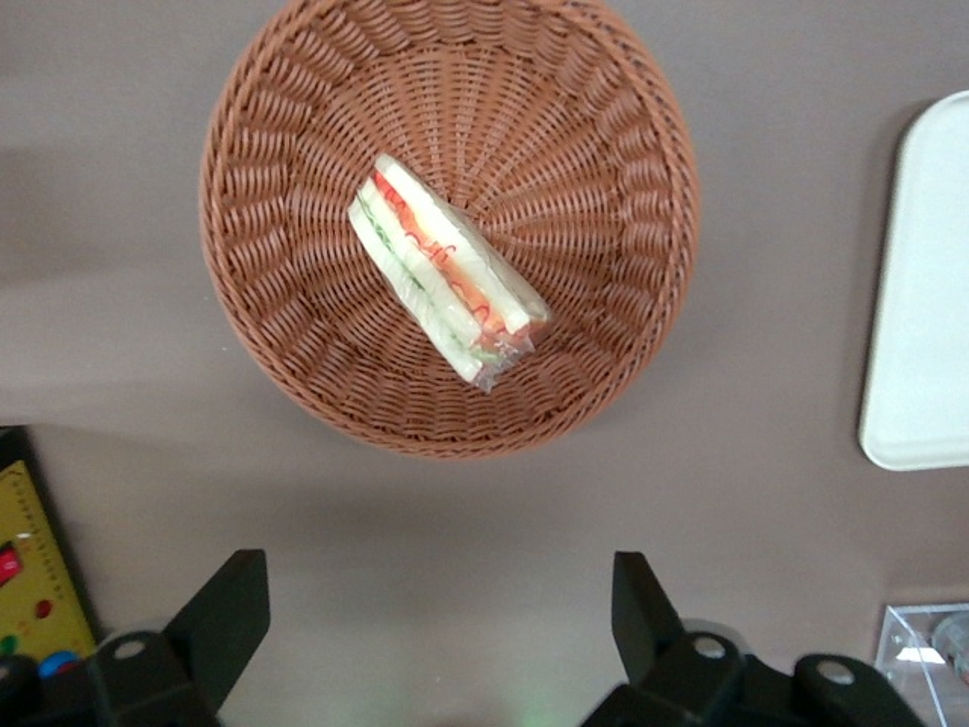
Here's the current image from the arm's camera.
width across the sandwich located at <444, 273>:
5.8 centimetres
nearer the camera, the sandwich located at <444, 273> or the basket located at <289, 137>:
the sandwich
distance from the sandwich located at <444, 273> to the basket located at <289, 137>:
14.6 centimetres
